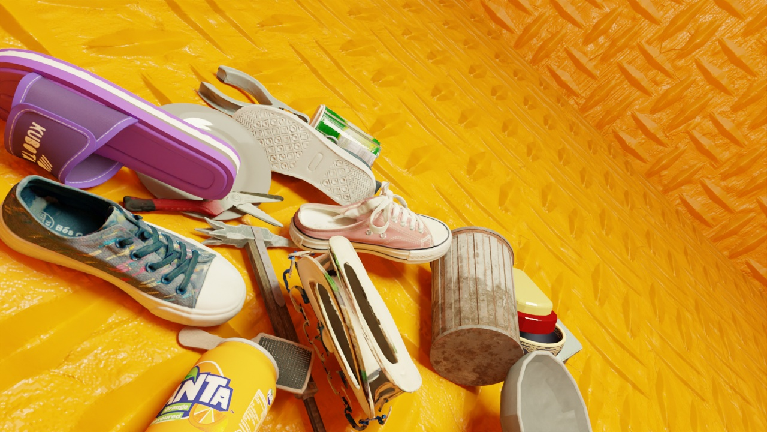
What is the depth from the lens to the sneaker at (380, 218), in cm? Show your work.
Opposite edges: (291, 218), (451, 237)
Actual size parallel to the image plane: about 21.8 cm
Size in the image = sqrt((451 - 291)^2 + (237 - 218)^2) = 161 px
Focal length: about 550 px
Distance = focal length * actual size / size in the image = 550 * 21.8 / 161 = 74.5 cm
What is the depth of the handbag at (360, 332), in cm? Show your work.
Opposite edges: (296, 252), (383, 424)
Actual size parallel to the image plane: about 19.8 cm
Size in the image = sqrt((383 - 296)^2 + (424 - 252)^2) = 193 px
Distance = focal length * actual size / size in the image = 550 * 19.8 / 193 = 56.4 cm
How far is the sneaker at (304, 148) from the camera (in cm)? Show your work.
Opposite edges: (237, 110), (363, 199)
Actual size parallel to the image plane: about 22.7 cm
Size in the image = sqrt((363 - 237)^2 + (199 - 110)^2) = 154 px
Distance = focal length * actual size / size in the image = 550 * 22.7 / 154 = 81.1 cm
